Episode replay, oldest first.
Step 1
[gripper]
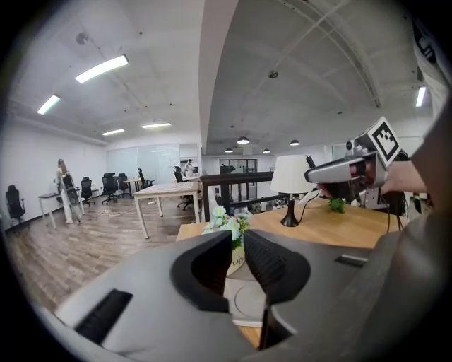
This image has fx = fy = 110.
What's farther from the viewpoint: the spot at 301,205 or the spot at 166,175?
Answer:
spot at 166,175
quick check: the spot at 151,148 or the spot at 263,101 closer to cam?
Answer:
spot at 263,101
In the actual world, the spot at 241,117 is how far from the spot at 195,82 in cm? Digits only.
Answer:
230
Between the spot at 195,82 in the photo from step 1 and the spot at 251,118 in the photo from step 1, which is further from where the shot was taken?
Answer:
spot at 251,118 in the photo from step 1
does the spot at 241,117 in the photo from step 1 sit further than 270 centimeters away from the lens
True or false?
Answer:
True.
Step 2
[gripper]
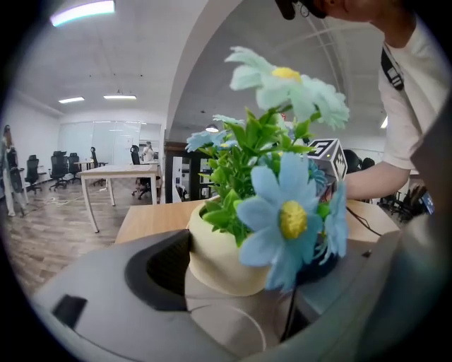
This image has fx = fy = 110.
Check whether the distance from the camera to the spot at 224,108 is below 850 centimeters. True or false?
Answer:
True.
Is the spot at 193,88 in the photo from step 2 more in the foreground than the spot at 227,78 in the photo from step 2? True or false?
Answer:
False.
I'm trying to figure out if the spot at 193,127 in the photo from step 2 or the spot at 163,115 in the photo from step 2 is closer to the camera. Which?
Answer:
spot at 163,115 in the photo from step 2
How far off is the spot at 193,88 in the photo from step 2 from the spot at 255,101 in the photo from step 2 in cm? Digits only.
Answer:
223
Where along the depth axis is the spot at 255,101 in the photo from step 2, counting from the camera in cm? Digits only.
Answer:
345
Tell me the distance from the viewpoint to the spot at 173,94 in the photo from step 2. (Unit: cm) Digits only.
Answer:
154
